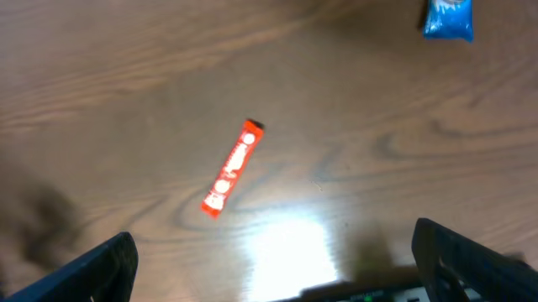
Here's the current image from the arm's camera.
**Question:** By how much should the gripper move forward to bring its tips level with the blue packet in meters? A rough figure will do.
**Answer:** 0.30

**Question:** How far should the hand move laterally to line up with the blue packet in meters? A rough figure will do.
**Answer:** 0.22 right

**Question:** Where does the blue packet lie vertically with respect to the gripper's line of approach, according to the wrist camera in meters? A rough figure will do.
**Answer:** 0.08 up

**Question:** Estimate how far from the lens the red snack bar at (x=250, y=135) is. Measure in meters. A rough figure will do.
**Answer:** 0.40

**Question:** pointing line of jaws within 0.042 metres of the red snack bar
(yes/no)
**Answer:** no

